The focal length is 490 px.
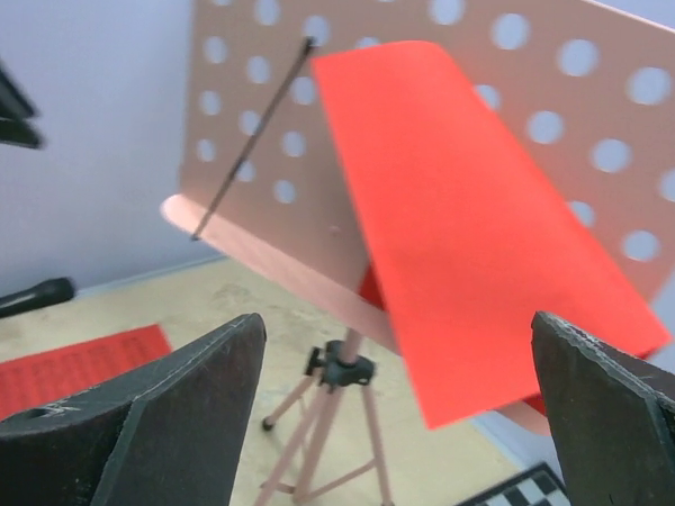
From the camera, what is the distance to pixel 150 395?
3.46 inches

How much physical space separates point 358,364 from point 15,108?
0.386 metres

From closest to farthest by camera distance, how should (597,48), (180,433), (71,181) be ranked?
(180,433)
(597,48)
(71,181)

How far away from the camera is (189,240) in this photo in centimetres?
107.5

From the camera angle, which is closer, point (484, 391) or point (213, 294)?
point (484, 391)

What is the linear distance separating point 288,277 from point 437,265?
19.5cm

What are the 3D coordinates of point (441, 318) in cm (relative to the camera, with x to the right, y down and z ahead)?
(5.4, 3.4, 24.9)

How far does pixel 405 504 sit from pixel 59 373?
21.99 inches

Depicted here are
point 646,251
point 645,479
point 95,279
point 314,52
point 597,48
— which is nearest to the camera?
point 645,479

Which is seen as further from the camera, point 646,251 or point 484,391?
point 646,251

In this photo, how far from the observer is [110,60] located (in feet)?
2.563

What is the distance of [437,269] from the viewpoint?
0.837 feet

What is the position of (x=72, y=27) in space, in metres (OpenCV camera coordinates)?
(-0.363, -0.312, 0.728)

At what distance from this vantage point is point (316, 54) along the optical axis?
35.2cm

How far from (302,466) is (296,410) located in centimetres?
11.2

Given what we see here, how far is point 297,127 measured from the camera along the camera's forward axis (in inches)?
15.08

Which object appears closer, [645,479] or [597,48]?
[645,479]

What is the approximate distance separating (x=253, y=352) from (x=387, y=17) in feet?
0.846

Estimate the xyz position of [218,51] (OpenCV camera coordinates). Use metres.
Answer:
(-0.091, -0.157, 0.396)

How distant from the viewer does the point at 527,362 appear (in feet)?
0.797

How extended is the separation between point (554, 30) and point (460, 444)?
0.729 metres

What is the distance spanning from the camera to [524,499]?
73.7cm

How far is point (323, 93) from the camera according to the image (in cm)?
27.4
